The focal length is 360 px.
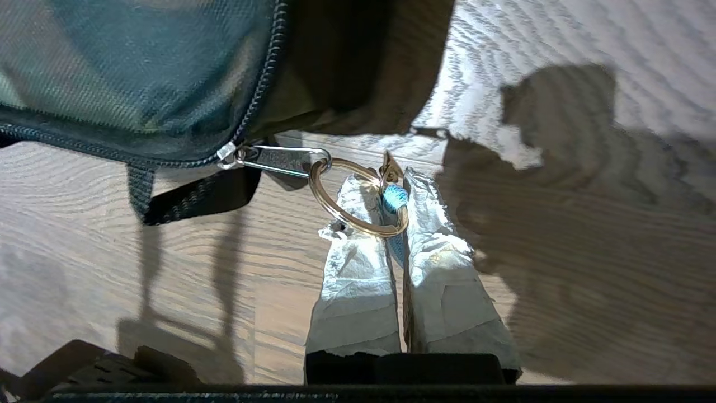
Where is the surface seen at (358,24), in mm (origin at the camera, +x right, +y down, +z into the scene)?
(-1, -109, 221)

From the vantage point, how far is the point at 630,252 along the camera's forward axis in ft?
0.784

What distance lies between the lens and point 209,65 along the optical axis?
0.106 metres

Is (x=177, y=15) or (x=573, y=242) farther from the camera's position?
(x=573, y=242)

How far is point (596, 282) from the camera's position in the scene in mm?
252

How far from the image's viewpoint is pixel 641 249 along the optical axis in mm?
237

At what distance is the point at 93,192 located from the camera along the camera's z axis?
356 mm

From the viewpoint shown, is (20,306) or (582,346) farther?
(20,306)

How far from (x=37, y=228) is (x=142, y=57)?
41.6cm

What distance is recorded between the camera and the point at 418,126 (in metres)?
0.252

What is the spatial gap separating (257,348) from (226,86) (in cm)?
31.9

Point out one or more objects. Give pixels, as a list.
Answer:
- brass ring (358, 196)

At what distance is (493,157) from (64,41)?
0.226m

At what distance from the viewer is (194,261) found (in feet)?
1.139

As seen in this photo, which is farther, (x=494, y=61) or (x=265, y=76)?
(x=494, y=61)

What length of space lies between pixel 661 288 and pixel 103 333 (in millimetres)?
547

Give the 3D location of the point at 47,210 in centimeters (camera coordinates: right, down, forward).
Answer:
(-33.3, 0.7, 38.3)

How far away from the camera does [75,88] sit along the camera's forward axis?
12.0 centimetres
